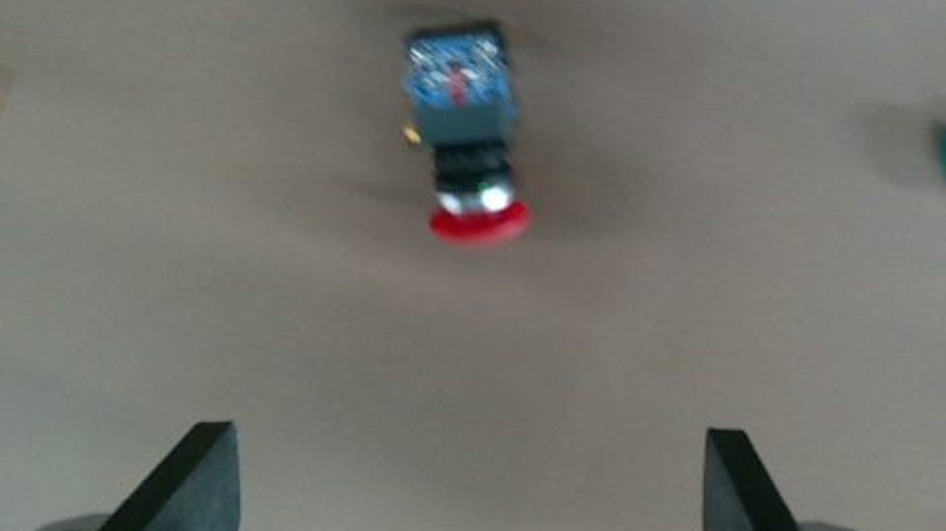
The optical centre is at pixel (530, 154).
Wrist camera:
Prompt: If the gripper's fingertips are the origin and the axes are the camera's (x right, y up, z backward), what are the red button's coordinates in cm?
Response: (-1.3, 6.7, -11.9)

